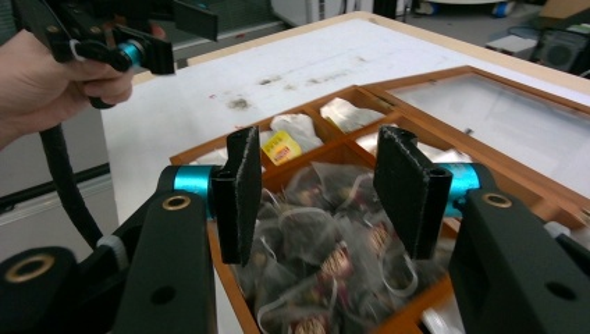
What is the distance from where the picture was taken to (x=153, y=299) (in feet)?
0.167

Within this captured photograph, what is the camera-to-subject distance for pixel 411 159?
8.2 centimetres

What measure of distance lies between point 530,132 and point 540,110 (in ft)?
0.157

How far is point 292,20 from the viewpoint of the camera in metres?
2.180

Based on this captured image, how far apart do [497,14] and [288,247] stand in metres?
2.980

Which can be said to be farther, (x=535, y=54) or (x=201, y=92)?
(x=535, y=54)

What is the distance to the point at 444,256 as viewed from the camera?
0.158m

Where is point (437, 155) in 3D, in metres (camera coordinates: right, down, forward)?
(0.107, -0.008, 0.227)

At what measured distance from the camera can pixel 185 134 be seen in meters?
0.364

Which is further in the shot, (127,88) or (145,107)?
(145,107)

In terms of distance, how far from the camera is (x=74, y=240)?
1.044m

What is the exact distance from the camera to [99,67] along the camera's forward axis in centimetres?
23.3

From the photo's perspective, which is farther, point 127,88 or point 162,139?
point 162,139

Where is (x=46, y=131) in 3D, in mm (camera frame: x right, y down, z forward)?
(-248, -35, 300)

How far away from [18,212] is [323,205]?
1.450m

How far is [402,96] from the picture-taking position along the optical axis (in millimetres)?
318

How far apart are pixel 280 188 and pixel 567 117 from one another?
31.6cm

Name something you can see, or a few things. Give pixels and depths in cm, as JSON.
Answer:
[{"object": "tea bags", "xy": [316, 256], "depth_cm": 16.9}]
